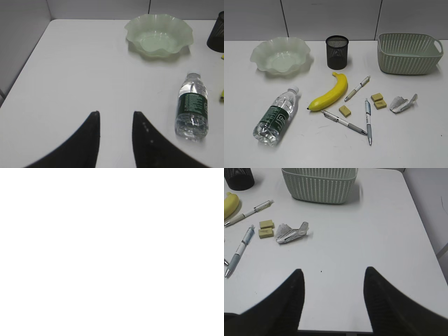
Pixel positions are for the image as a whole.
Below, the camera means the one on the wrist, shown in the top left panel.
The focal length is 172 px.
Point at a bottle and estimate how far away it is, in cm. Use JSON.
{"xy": [193, 107], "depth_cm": 34.9}
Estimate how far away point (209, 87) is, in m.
0.455
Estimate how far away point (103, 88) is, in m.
0.458
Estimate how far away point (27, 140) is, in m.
0.368
